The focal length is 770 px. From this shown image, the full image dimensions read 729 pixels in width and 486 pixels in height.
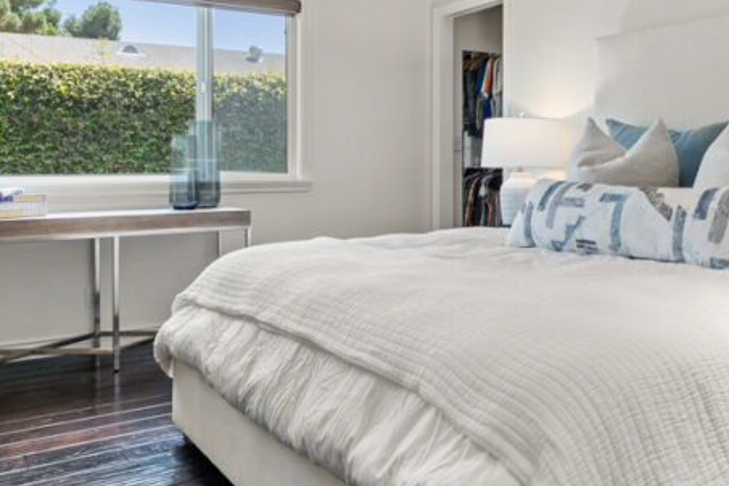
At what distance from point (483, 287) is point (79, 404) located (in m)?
2.21

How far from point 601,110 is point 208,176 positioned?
2.08 metres

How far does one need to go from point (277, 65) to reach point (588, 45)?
195cm

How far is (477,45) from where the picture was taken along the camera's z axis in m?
5.53

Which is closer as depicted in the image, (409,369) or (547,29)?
(409,369)

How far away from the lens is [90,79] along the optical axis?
427 centimetres

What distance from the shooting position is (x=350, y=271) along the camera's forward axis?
2.05m

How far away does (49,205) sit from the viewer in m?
4.15

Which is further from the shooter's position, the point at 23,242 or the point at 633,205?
the point at 23,242

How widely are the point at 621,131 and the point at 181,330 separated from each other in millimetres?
1954

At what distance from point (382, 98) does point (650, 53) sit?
6.76 feet

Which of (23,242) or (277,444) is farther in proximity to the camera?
(23,242)

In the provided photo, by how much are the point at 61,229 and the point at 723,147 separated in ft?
9.43

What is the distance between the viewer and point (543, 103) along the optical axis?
4.16 metres

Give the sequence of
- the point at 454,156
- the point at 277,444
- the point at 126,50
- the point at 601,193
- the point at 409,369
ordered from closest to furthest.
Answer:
the point at 409,369, the point at 277,444, the point at 601,193, the point at 126,50, the point at 454,156

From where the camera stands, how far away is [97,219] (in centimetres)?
382

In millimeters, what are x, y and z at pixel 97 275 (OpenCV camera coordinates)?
(-1299, 140, 4108)

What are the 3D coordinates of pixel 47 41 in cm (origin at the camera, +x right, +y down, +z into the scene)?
(-161, -106, 416)

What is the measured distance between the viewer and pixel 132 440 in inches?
115

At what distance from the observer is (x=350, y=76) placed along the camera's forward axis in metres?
4.89

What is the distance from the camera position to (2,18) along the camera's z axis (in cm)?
405

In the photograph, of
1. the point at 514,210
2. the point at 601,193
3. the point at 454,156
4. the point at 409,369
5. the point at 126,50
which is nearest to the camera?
the point at 409,369

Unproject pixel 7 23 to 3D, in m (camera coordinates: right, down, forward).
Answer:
(-1.77, -1.12, 4.06)
